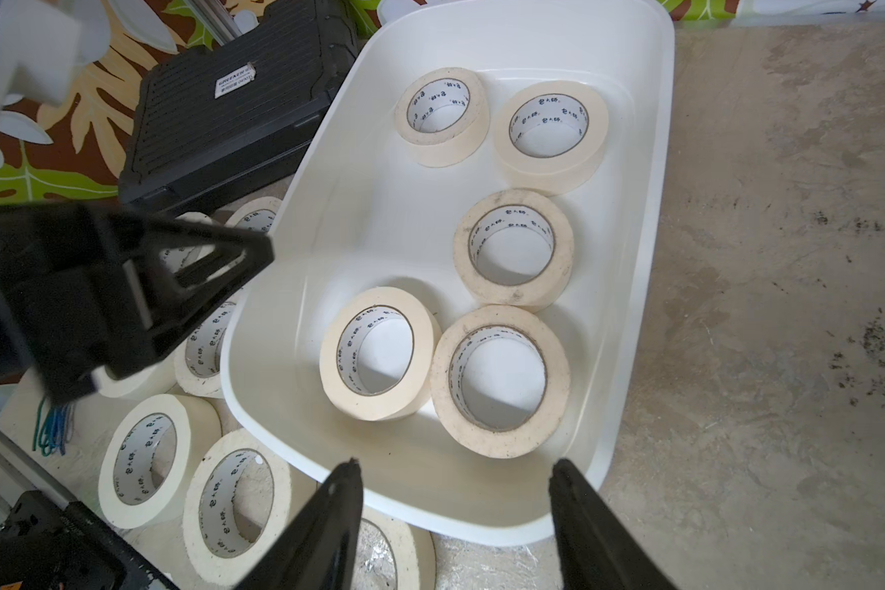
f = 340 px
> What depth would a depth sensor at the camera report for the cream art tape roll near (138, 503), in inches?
Approx. 13.4 inches.
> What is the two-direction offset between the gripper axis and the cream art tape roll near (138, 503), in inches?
Left by 12.4 inches and down by 9.7 inches.
